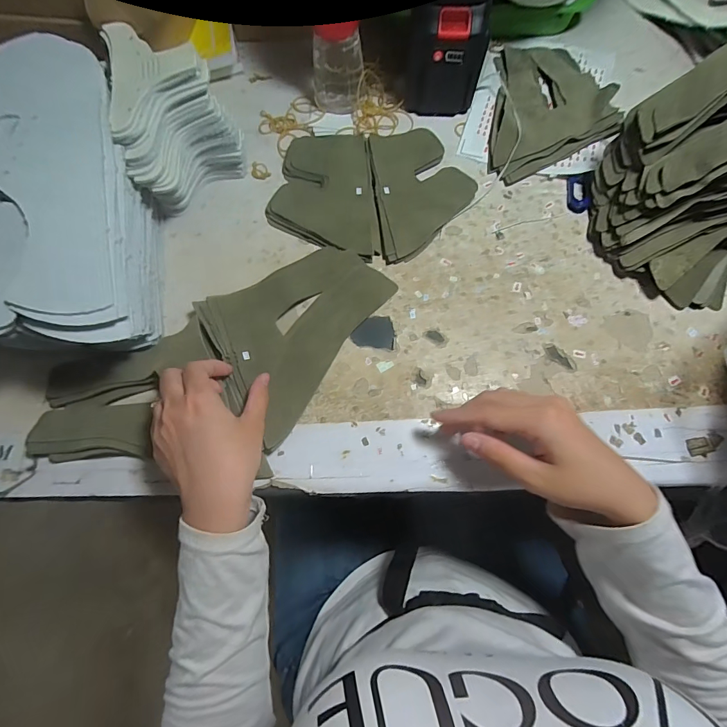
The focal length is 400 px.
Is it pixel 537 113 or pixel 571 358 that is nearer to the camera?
pixel 571 358

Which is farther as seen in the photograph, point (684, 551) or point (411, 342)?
point (411, 342)

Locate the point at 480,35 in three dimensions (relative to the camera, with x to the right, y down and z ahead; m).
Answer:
(0.113, -0.318, 0.384)

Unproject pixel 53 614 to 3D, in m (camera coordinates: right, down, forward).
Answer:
(-0.937, 0.760, 1.199)

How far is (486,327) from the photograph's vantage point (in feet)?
1.240

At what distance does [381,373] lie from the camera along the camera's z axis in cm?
36.5

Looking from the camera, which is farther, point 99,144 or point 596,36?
point 596,36

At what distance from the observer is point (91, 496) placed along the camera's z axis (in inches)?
13.27

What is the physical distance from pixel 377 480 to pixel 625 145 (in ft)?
1.244

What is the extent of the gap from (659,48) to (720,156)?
0.305 m

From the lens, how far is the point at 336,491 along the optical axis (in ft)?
1.092

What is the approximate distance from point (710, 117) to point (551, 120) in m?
0.154

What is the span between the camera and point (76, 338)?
28.4 cm

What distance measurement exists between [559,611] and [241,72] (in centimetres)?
75.7

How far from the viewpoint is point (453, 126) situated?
0.459 meters

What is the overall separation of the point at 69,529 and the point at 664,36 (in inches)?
69.58

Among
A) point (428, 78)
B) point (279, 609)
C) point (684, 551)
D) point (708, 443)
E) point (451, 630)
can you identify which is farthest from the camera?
point (279, 609)

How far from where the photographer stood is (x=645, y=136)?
34.4 centimetres

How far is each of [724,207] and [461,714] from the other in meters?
0.434

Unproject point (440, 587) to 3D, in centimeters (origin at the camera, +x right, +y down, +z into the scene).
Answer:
(7.1, 20.8, 36.8)

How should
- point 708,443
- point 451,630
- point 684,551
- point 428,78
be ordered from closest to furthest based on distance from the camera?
point 684,551, point 451,630, point 708,443, point 428,78

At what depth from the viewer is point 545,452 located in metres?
0.268

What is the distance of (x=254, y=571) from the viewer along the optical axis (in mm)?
288
